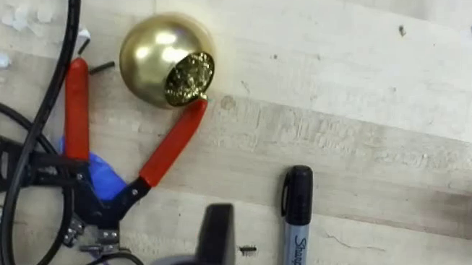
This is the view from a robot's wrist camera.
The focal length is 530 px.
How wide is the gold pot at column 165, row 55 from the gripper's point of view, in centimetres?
about 6 cm
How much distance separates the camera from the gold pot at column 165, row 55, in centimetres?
about 35 cm
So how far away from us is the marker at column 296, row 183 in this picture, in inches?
about 18 in
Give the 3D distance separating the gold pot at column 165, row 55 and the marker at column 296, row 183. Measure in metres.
about 0.16 m
